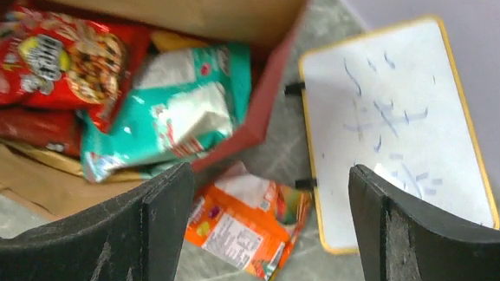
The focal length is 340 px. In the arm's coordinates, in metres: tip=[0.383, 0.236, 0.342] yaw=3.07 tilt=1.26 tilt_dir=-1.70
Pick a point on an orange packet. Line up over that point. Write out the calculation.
Orange packet: at (247, 219)
Going straight down, the gripper lands at: (238, 227)
Error right in the picture ≈ 0.010 m
Error up in the picture ≈ 0.010 m
Picture right, in the arm's axes = (cos(yaw), sin(yaw)) = (cos(3.07), sin(3.07)) = (-0.997, 0.072)
Picture up, in the arm's axes = (-sin(yaw), cos(yaw)) = (-0.072, -0.997)
Move = error right · picture right + error up · picture up = 0.010 · (-0.997, 0.072) + 0.010 · (-0.072, -0.997) = (-0.011, -0.009) m
Goal = tip + move = (0.383, 0.236) + (-0.011, -0.009) = (0.372, 0.227) m
Length of the move = √((-0.011)² + (-0.009)²) = 0.014 m
Lined up to begin with (within 0.02 m)? 0.014 < 0.02, so yes
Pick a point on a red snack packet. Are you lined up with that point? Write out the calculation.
Red snack packet: at (53, 130)
Going straight down, the gripper lands at: (238, 227)
Error right in the picture ≈ -0.173 m
Error up in the picture ≈ 0.067 m
Picture right, in the arm's axes = (cos(yaw), sin(yaw)) = (cos(3.07), sin(3.07)) = (-0.997, 0.072)
Picture up, in the arm's axes = (-sin(yaw), cos(yaw)) = (-0.072, -0.997)
Move = error right · picture right + error up · picture up = -0.173 · (-0.997, 0.072) + 0.067 · (-0.072, -0.997) = (0.168, -0.079) m
Goal = tip + move = (0.383, 0.236) + (0.168, -0.079) = (0.551, 0.157) m
Length of the move = √(0.168² + (-0.079)²) = 0.186 m
Lined up (within 0.02 m)? 0.186 ≥ 0.02, so no
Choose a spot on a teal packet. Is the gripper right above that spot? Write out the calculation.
Teal packet: at (185, 104)
Going straight down, the gripper lands at: (238, 227)
Error right in the picture ≈ -0.062 m
Error up in the picture ≈ 0.100 m
Picture right, in the arm's axes = (cos(yaw), sin(yaw)) = (cos(3.07), sin(3.07)) = (-0.997, 0.072)
Picture up, in the arm's axes = (-sin(yaw), cos(yaw)) = (-0.072, -0.997)
Move = error right · picture right + error up · picture up = -0.062 · (-0.997, 0.072) + 0.100 · (-0.072, -0.997) = (0.055, -0.104) m
Goal = tip + move = (0.383, 0.236) + (0.055, -0.104) = (0.438, 0.132) m
Length of the move = √(0.055² + (-0.104)²) = 0.118 m
Lined up (within 0.02 m)? 0.118 ≥ 0.02, so no
